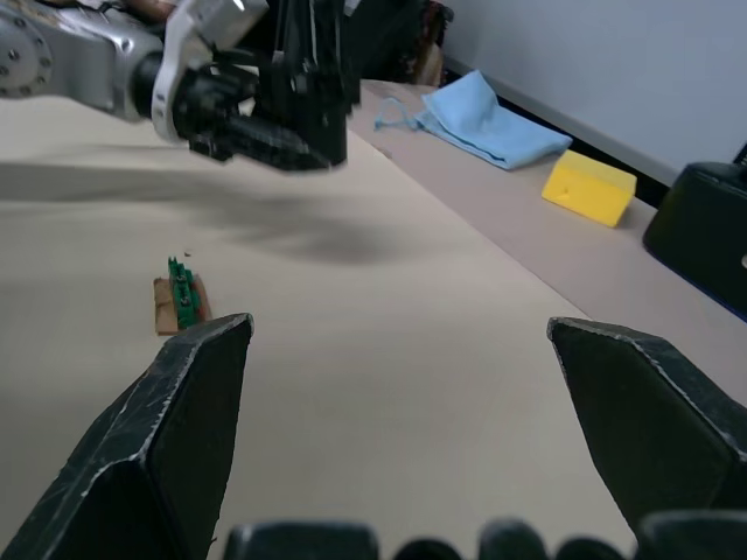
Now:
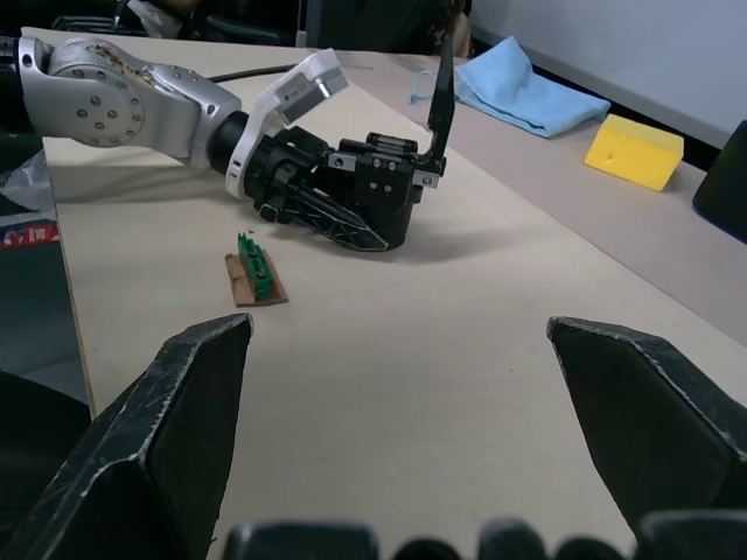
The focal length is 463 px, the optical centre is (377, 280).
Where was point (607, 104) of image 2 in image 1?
[569, 140]
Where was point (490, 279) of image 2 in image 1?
[433, 312]
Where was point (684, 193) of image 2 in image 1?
[635, 229]
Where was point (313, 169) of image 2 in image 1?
moved
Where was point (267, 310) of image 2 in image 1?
hidden
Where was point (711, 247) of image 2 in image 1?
[657, 285]
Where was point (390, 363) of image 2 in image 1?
[315, 399]
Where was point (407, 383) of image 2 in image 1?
[331, 422]
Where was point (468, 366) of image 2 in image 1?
[398, 405]
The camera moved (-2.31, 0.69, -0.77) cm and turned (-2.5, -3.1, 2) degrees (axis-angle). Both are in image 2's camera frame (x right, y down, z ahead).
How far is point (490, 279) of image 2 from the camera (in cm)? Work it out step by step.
Match in image 1: (433, 312)
Lens distortion: small
With the camera's turn undone = (433, 312) rotated by (2.5, 3.1, -2) degrees = (459, 290)
Shift in x = 459 - 490 = -31 px
Pixels from centre = 459 - 377 = 82 px
Depth = (focal length * move right - pixels from centre * move ahead) / shift = (463 * (-2.31) - 82 * (-0.77)) / (-31) = (-1069.53 - (-63.14)) / (-31) = -1006.39 / (-31) = 32.5 cm
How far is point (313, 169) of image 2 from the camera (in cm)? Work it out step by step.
Match in image 1: it moved, so can't triangulate
Depth: about 30.7 cm
